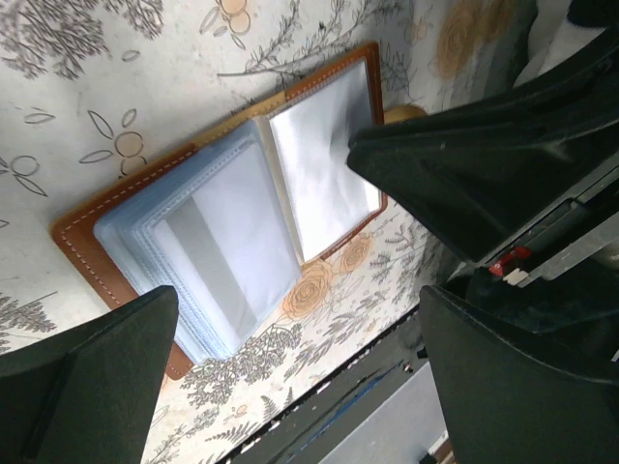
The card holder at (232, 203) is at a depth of 16 cm.
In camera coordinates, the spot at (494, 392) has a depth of 9 cm.
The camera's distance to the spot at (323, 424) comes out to 37 cm.
